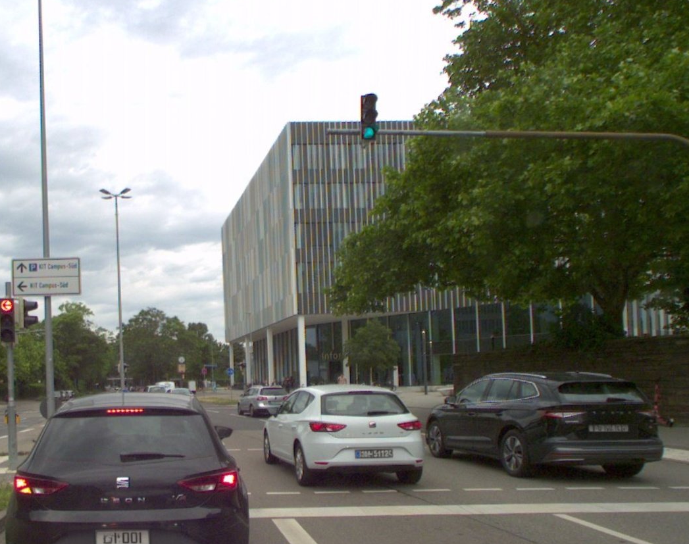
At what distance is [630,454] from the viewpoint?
31.5 ft

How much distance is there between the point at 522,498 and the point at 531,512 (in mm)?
911

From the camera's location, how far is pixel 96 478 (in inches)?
147

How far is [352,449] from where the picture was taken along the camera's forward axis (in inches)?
324

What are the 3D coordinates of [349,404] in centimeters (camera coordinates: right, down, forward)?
(1, 172, 868)

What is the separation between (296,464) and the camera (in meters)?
9.38

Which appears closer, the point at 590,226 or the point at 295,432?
the point at 295,432

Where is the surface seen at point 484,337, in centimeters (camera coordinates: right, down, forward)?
(1262, 656, 6889)

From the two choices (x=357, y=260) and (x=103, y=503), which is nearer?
(x=103, y=503)

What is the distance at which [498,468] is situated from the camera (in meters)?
11.5

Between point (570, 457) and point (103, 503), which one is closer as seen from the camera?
point (103, 503)

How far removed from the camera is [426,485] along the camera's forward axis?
889 cm

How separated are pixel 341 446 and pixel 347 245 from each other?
15635 mm

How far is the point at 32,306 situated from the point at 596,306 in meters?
17.0

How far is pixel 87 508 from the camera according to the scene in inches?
142

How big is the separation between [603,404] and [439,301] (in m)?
62.6

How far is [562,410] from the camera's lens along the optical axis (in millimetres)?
9766

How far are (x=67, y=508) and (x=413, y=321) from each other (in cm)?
8298

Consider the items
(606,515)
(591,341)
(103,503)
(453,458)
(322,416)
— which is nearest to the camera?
(103,503)

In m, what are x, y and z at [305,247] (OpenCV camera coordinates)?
(-4.60, -2.51, 69.03)

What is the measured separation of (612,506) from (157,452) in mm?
6150

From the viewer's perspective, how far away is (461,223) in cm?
1782

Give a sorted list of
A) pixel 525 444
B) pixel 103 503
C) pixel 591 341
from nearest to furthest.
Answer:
pixel 103 503 → pixel 525 444 → pixel 591 341
